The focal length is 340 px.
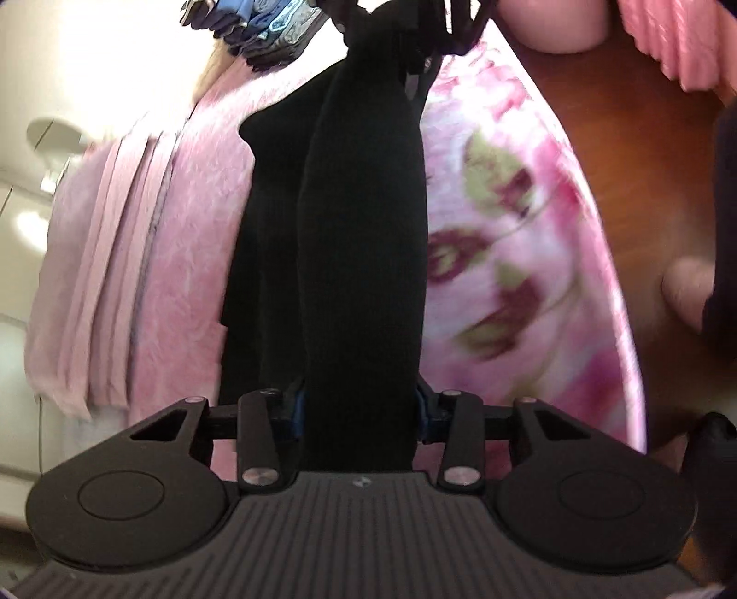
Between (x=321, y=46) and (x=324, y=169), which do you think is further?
(x=321, y=46)

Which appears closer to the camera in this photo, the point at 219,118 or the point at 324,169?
the point at 324,169

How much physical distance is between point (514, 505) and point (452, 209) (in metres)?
0.186

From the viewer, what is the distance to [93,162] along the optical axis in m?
0.649

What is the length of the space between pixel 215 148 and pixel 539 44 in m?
0.982

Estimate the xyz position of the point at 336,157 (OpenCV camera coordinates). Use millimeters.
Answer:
(-12, -54, 125)

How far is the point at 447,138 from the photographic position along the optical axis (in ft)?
0.746

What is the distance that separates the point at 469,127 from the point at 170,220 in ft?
2.290

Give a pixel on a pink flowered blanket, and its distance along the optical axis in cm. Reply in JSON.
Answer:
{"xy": [498, 257], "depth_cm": 17.9}

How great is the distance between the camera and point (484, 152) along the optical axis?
203 mm

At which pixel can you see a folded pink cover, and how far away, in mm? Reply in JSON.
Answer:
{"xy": [101, 257], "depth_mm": 610}

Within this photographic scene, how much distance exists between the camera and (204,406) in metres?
0.084

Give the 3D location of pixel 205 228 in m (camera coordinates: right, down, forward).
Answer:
(-0.255, -0.109, 0.488)

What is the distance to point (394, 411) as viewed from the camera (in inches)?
4.31

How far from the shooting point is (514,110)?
7.67 inches

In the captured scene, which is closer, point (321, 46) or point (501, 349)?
point (501, 349)

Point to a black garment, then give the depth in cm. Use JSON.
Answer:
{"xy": [359, 240], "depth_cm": 11.9}

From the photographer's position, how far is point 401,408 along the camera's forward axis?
0.110m

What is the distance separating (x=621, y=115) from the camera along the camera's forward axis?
58.9 cm

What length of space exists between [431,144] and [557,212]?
11.5 cm

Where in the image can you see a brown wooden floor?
(653, 152)
